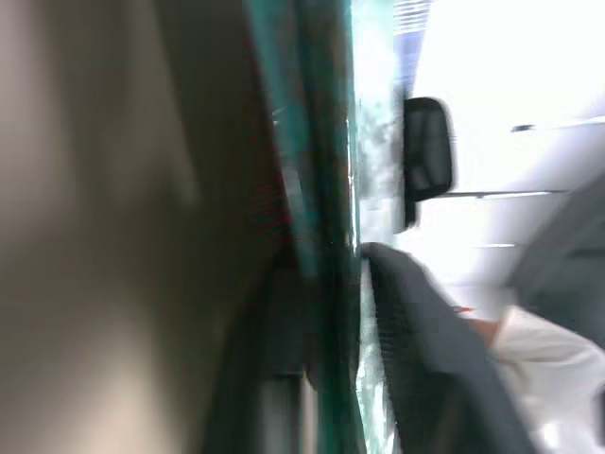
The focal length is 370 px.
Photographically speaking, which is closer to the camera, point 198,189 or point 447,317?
point 447,317

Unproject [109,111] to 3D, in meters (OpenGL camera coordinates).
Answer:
(-0.036, 0.022, -0.068)

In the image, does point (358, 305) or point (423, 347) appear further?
point (358, 305)

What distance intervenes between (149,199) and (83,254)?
0.018m

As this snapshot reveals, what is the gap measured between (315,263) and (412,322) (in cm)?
2.3

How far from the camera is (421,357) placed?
0.061 metres

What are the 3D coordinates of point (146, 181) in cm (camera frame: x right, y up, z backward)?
(-3.2, 1.0, -7.6)

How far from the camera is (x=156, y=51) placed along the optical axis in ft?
0.262

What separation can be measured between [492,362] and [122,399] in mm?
66

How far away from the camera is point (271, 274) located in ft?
0.247

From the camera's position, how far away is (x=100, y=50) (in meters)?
0.067

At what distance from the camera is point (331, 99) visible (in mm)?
67

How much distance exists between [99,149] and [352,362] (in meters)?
0.070

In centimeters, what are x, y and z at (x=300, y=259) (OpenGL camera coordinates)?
(-0.1, -0.6, -7.6)

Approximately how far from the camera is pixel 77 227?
0.062 metres

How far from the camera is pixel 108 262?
0.067 metres

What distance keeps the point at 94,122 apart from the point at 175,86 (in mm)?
25

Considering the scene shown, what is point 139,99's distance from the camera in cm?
7.5

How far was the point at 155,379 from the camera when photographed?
0.252ft
